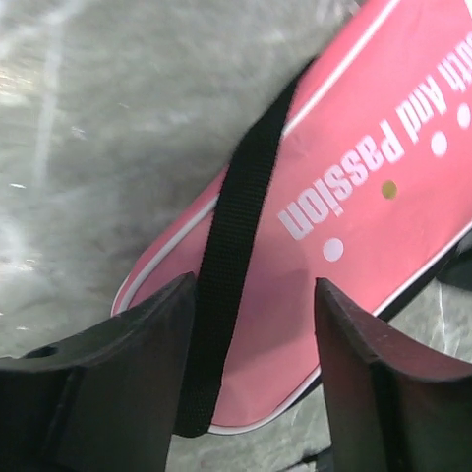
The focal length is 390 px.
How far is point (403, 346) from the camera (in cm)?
8.2
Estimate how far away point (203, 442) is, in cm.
20.3
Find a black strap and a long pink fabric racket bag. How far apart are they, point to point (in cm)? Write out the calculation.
Black strap: pixel (247, 179), depth ≈ 16.4 cm
Long pink fabric racket bag: pixel (438, 102), depth ≈ 18.6 cm
Offset in the image plane ≈ 10.0 cm
Depth offset = 18.6 - 16.4 = 2.2 cm
Straight-line distance = sqrt(offset in the image plane^2 + depth offset^2) = sqrt(10.0^2 + 2.2^2) = 10.2 cm
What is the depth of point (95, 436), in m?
0.068
